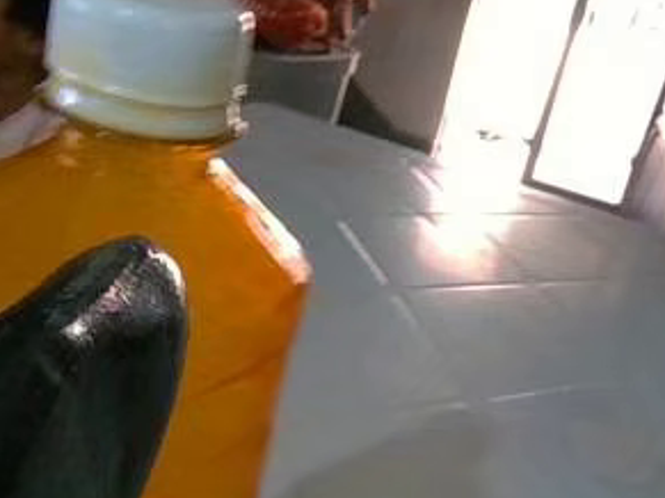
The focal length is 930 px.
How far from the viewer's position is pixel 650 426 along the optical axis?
457mm

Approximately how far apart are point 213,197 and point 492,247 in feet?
1.654

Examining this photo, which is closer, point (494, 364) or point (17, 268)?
point (17, 268)

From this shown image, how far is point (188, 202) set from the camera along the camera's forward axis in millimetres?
150

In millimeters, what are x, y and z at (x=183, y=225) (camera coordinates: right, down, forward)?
(-24, -4, 148)

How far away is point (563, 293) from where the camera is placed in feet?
1.940

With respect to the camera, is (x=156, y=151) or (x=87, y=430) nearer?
(x=87, y=430)

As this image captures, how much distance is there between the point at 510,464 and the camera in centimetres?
40.1

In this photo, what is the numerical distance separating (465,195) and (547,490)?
375mm

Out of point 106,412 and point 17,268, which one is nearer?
point 106,412

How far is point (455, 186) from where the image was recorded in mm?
753

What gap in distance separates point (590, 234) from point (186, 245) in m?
0.611

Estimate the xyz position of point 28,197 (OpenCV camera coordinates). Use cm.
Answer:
(-4.7, -0.8, 14.6)

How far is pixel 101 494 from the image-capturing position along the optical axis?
0.080 meters

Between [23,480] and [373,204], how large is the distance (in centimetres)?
60.3

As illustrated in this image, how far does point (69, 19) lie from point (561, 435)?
1.159 ft

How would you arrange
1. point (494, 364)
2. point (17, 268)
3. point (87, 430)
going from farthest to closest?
1. point (494, 364)
2. point (17, 268)
3. point (87, 430)

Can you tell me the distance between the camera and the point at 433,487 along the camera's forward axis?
1.226 ft

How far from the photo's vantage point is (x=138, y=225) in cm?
14.6

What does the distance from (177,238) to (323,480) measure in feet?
0.775

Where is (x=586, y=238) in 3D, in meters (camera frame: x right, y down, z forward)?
(0.196, -0.008, 0.701)

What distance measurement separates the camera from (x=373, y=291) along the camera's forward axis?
53.3 cm

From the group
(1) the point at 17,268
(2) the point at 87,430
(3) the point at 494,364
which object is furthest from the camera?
(3) the point at 494,364
